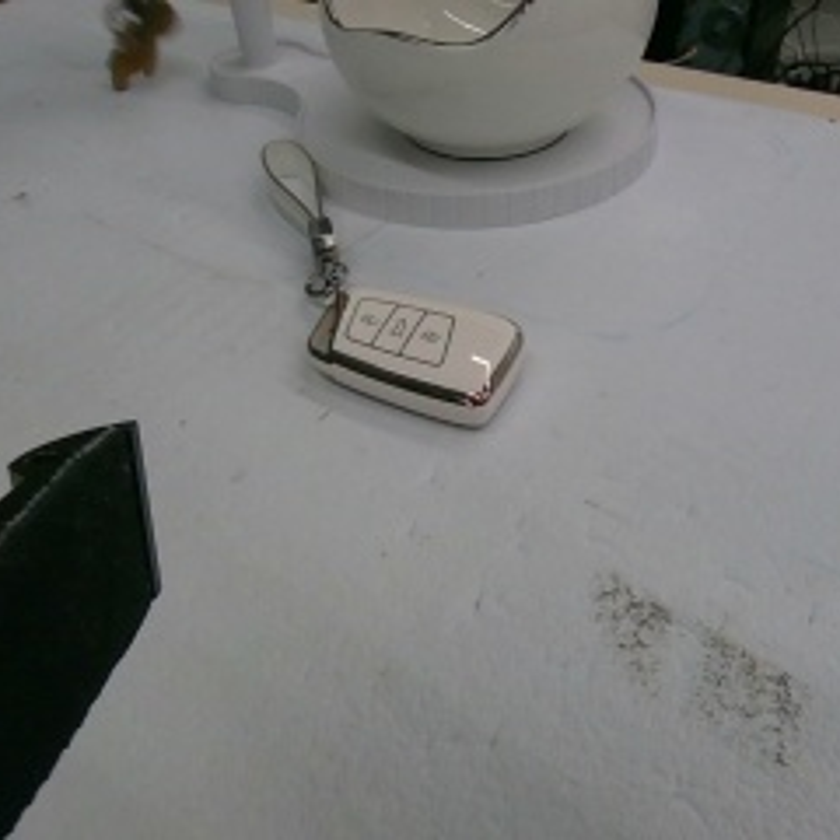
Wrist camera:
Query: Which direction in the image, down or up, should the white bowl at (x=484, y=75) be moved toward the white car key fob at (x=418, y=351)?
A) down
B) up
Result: A)
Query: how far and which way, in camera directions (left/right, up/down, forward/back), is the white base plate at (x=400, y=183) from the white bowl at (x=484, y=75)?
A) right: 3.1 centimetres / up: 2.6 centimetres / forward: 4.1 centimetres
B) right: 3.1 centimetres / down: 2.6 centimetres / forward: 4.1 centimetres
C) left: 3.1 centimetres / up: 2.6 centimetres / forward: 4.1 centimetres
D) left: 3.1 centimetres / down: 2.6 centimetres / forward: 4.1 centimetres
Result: D)
